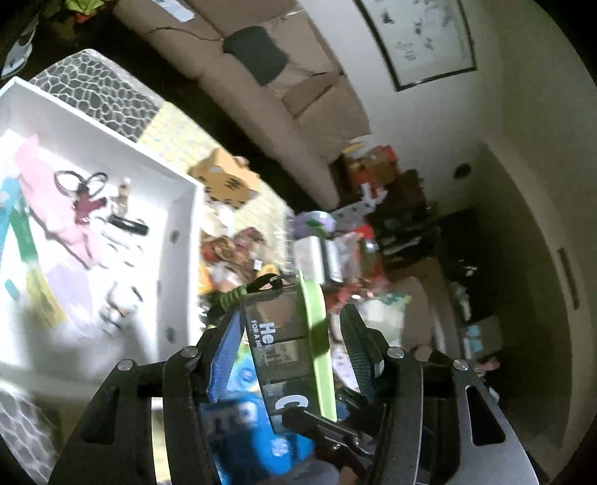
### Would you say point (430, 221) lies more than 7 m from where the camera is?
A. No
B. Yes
A.

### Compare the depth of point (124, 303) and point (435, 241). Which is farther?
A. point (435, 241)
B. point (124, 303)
A.

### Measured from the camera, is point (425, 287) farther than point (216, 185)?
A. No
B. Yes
B.

